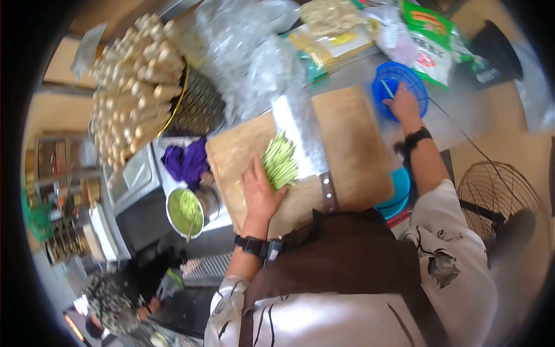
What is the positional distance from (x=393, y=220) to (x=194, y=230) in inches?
39.05

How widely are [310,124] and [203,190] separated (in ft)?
1.329

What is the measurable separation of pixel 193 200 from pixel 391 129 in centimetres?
63.8

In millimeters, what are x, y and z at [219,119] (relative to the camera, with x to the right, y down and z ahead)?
(-215, -158, 458)

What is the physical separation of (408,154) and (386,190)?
0.152 m

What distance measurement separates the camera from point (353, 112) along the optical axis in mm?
439

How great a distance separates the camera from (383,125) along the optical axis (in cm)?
45.9

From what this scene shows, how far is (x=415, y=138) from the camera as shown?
0.304 m

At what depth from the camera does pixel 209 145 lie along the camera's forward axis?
48.5 centimetres

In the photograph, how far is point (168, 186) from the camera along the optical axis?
0.544 m

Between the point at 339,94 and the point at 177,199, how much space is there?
0.597 metres

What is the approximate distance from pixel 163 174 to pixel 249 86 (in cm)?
45.5

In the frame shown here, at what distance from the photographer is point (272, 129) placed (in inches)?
18.41

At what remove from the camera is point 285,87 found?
1.416ft

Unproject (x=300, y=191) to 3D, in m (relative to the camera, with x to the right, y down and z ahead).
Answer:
(0.013, 0.043, 0.475)

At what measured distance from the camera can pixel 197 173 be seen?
0.505m

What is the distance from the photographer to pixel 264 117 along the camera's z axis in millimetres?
469

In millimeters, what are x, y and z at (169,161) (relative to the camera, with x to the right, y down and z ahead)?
(-429, -47, 502)
